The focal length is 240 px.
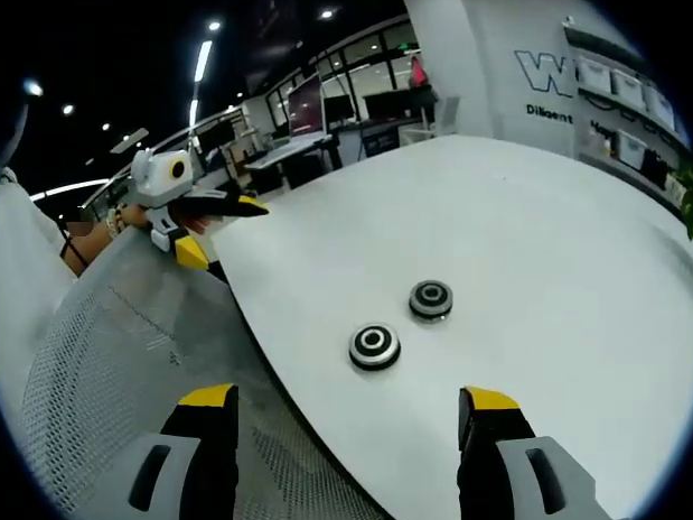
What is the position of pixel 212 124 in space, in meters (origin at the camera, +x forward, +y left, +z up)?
(4.142, 3.061, 3.133)

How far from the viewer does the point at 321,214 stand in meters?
0.463

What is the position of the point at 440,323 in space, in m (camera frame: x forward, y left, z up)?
(0.205, -0.088, -0.059)

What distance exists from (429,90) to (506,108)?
80.2cm

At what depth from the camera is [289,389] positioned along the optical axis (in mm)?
183

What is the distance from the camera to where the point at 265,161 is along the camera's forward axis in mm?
696

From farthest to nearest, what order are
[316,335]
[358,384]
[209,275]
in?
[209,275] > [316,335] > [358,384]

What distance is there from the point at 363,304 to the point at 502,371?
15.6cm

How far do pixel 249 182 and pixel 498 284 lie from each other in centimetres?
444.8

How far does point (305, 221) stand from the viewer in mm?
455

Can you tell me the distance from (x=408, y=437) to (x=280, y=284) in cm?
24.3

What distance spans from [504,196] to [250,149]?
4.511 meters

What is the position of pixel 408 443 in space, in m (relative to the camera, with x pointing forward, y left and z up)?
(0.127, -0.044, -0.129)

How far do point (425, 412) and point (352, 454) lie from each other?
0.063 m

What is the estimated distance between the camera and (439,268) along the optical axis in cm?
26.6

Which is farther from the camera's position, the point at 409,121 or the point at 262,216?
the point at 409,121

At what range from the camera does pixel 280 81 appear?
407.9 cm

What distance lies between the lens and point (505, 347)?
6.42 inches

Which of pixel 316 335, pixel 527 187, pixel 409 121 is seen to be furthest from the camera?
pixel 409 121

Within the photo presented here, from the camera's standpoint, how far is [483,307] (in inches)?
8.06

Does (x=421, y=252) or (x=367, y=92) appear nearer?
(x=421, y=252)

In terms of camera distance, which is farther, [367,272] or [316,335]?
[367,272]

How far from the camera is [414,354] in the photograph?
186 mm
